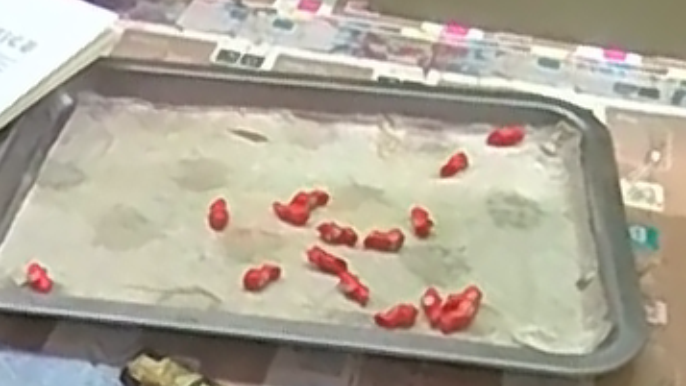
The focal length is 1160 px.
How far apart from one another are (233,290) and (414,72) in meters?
0.222

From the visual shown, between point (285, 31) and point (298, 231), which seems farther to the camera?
point (285, 31)

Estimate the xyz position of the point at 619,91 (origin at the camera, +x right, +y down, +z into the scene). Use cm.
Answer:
(15.9, -5.8, 69.1)

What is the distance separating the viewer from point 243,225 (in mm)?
558

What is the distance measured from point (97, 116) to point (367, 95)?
15.2 centimetres

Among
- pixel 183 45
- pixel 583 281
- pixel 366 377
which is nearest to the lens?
pixel 366 377

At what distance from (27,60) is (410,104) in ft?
0.691

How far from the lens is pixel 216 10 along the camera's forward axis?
0.730 meters

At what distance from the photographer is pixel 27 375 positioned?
0.469 m

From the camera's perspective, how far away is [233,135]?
0.620 metres

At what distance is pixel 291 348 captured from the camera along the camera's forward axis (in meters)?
0.489

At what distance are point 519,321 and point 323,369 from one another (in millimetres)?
93

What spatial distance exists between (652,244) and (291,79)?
8.78 inches

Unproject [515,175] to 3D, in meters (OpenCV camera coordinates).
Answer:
(0.088, -0.009, 0.607)

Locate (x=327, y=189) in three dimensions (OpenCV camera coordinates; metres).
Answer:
(-0.008, -0.002, 0.584)

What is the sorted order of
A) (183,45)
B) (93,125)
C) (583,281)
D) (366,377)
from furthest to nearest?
(183,45) → (93,125) → (583,281) → (366,377)

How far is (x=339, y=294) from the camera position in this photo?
0.522 metres

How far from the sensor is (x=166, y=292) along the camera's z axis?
515 mm

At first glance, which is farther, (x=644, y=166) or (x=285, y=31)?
(x=285, y=31)

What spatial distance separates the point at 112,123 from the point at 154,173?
0.049m

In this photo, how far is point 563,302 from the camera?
530mm

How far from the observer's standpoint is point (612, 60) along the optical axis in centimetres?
71.7
